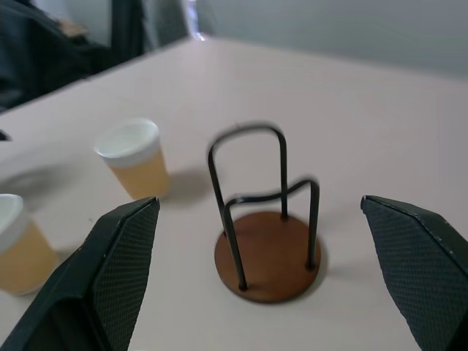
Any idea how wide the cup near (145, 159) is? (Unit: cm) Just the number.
6.6
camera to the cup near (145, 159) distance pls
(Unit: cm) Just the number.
33.6
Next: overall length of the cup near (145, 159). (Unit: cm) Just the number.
10.4
